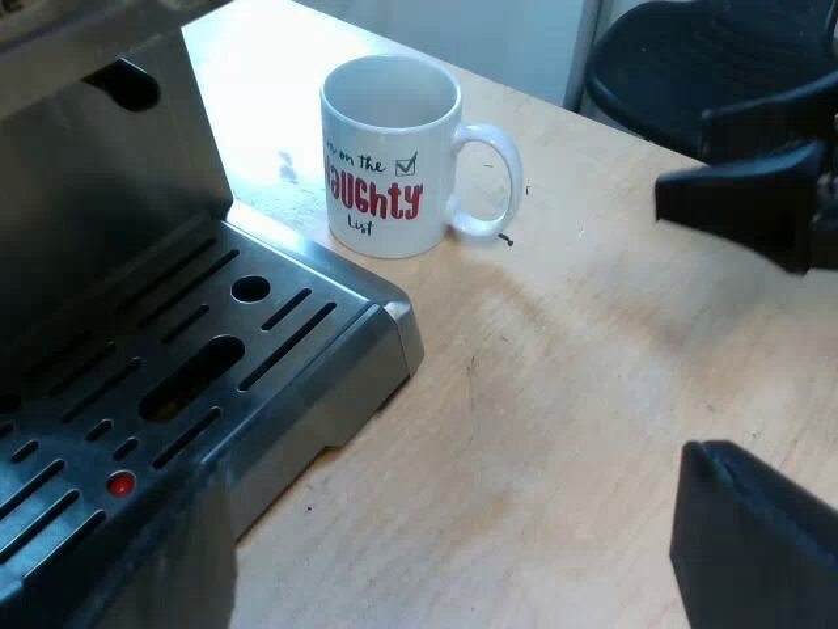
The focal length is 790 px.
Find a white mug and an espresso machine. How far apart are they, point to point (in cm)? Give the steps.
White mug: at (390, 108), depth ≈ 49.1 cm
Espresso machine: at (193, 347), depth ≈ 36.1 cm
Gap in the image plane ≈ 16.8 cm
Depth gap = 49.1 - 36.1 = 13.0 cm
Distance = √(gap in the image plane² + depth gap²) = √(16.8² + 13.0²) = 21.2 cm
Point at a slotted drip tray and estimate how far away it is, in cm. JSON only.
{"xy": [138, 385], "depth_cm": 34.5}
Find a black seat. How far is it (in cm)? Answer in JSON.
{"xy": [676, 62], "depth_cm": 106.8}
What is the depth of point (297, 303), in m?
0.390
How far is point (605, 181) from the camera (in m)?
0.562
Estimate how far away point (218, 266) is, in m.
0.401
